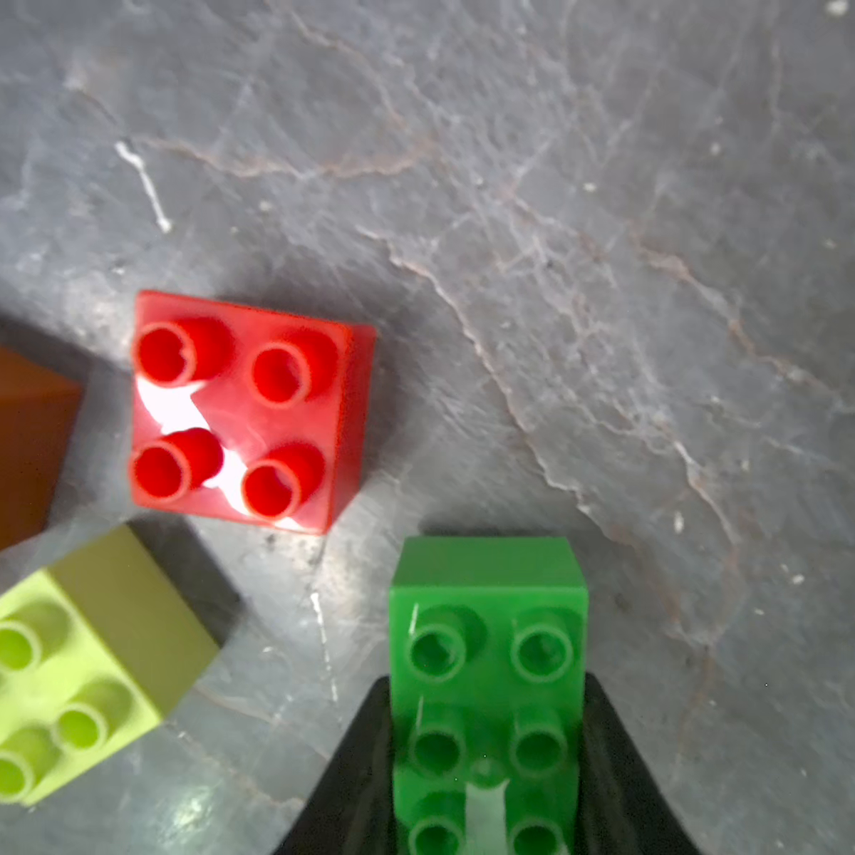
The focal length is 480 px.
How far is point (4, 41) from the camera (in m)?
0.081
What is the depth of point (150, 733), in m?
0.105
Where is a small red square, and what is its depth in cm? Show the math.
Location: (252, 381)
Endpoints: (227, 519), (261, 309)
Size in pixels = √((261 - 227)² + (519 - 309)²) = 213 px
Actual size ≈ 3.1 cm
Distance from the camera = focal length · actual size / size in pixels = 480 · 3.1 / 213 = 7.0 cm
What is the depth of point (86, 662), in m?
0.081
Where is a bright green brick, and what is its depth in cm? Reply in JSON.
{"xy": [77, 660], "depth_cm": 8.1}
